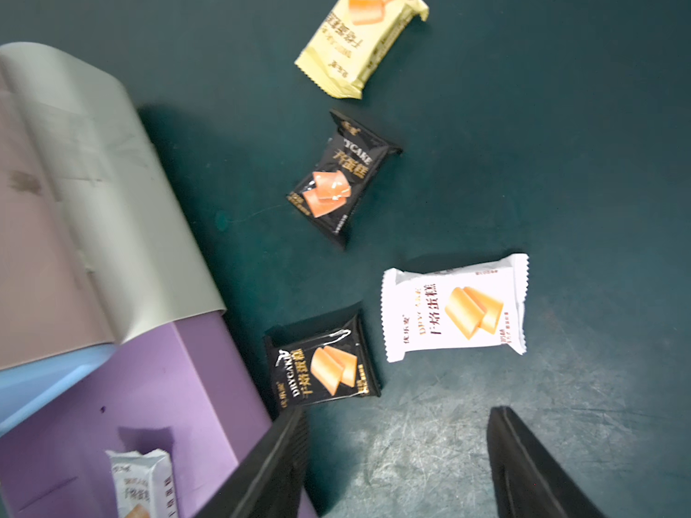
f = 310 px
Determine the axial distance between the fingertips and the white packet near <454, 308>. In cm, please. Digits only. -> 9.6
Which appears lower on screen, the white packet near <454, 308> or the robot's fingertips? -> The robot's fingertips
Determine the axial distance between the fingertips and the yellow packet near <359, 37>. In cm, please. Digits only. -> 17.5
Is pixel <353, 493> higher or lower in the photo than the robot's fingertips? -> Lower
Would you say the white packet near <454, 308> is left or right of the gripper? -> right
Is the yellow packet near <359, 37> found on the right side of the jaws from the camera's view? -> No
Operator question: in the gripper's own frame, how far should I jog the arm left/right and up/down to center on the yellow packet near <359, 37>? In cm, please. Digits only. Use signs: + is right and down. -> -2.2, -11.6
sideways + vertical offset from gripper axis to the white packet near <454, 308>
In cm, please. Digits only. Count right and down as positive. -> 3.8, 2.4
